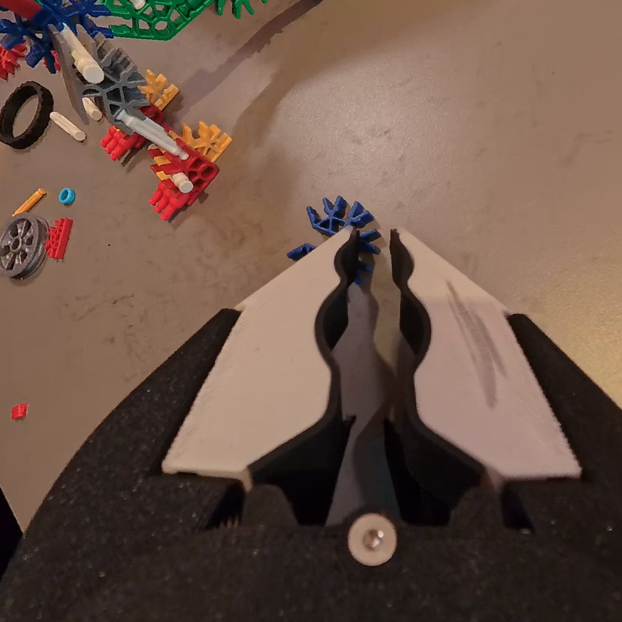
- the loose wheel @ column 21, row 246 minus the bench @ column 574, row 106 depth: 0.137 m.
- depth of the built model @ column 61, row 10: 0.155 m.
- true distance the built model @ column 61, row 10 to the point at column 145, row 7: 0.029 m.
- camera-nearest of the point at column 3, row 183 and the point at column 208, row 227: The point at column 208, row 227.
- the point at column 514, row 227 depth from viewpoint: 0.129 m.
